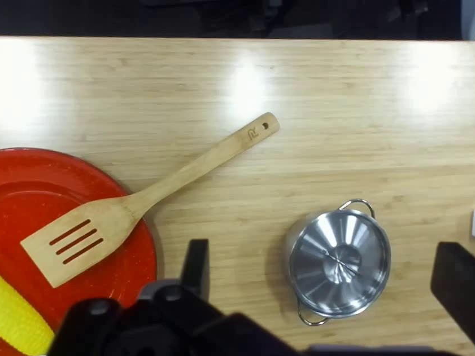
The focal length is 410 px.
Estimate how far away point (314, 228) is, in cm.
44.4
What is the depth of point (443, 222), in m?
0.540
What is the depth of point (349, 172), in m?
0.505
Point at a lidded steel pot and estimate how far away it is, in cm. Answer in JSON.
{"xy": [341, 266], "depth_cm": 45.4}
